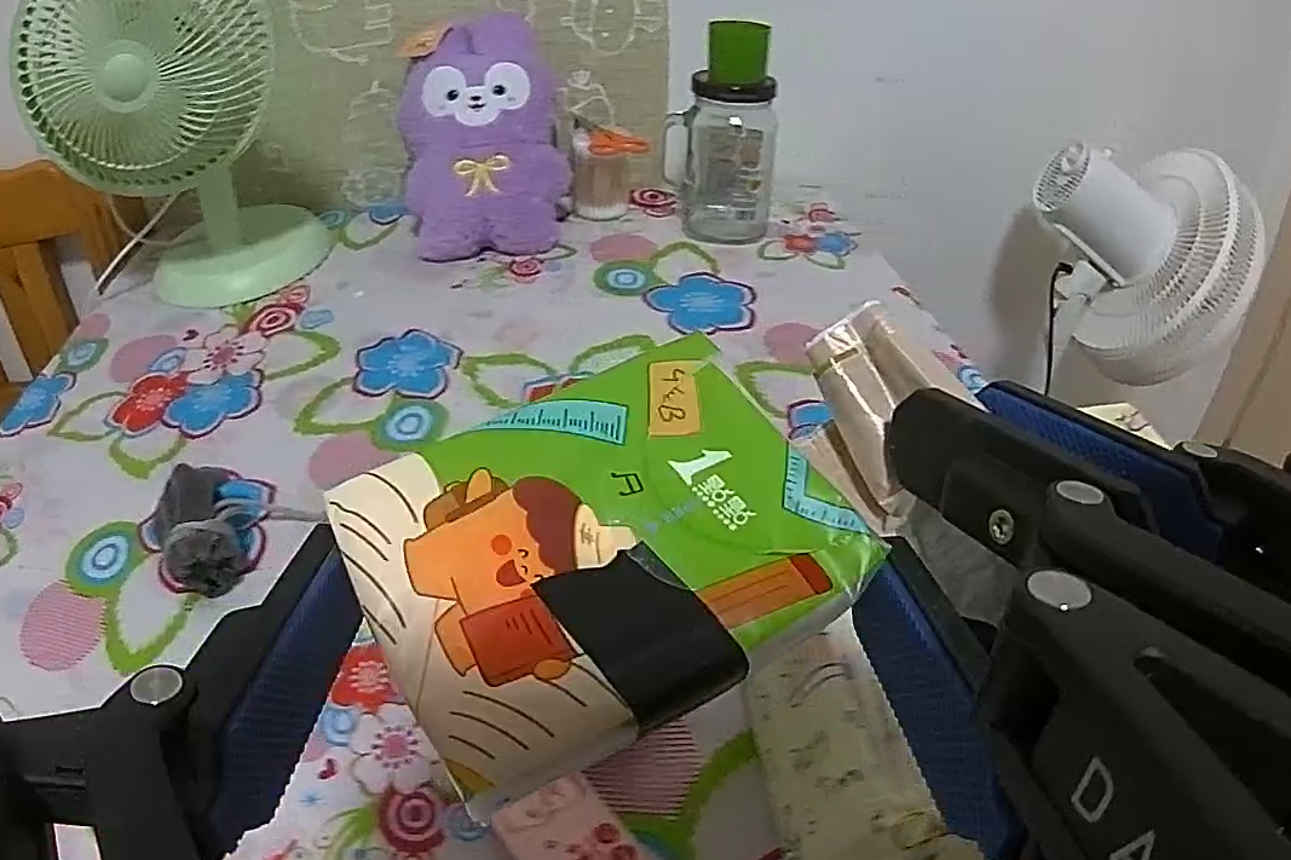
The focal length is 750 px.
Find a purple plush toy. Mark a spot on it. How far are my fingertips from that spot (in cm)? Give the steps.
Where the fingertips would meet: pixel (604, 531), depth: about 13.1 cm
Purple plush toy: pixel (473, 116), depth: about 59.2 cm
Ahead = object depth - fingertip depth = 59.2 - 13.1 = 46.1 cm
Right of the fingertips: about -10.9 cm
Down from the fingertips: about -21.7 cm
Total distance = sqrt(ahead^2 + right^2 + down^2) = sqrt(46.1^2 + (-10.9)^2 + (-21.7)^2) = 52.1 cm
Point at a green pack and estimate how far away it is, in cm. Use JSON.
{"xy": [574, 570], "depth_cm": 10.1}
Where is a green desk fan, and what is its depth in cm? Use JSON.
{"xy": [144, 29], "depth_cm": 39.9}
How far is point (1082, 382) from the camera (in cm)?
103.6
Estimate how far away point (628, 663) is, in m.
0.091
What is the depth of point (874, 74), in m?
0.720
